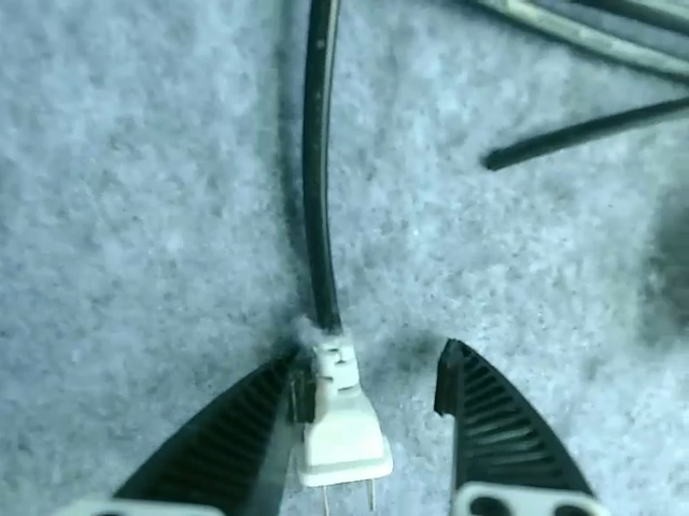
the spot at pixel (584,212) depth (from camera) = 4.6 in
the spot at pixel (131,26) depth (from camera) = 3.4 in
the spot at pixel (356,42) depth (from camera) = 3.6 in
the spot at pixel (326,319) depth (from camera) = 4.5 in
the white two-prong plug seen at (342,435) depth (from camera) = 4.4 in
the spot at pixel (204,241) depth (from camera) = 4.1 in
